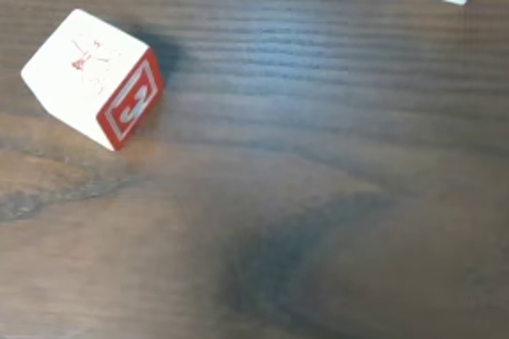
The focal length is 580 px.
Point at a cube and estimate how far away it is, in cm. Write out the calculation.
Pixel: (89, 75)
Endpoints: (46, 40), (144, 114)
Size in the image = √((144 - 46)² + (114 - 40)²) = 123 px
Real size ≈ 4.0 cm
Distance from the camera = focal length · real size / size in the image = 580 · 4.0 / 123 = 18.9 cm
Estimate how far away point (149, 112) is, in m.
0.205
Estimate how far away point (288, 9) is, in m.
0.221
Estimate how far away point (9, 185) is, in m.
0.195
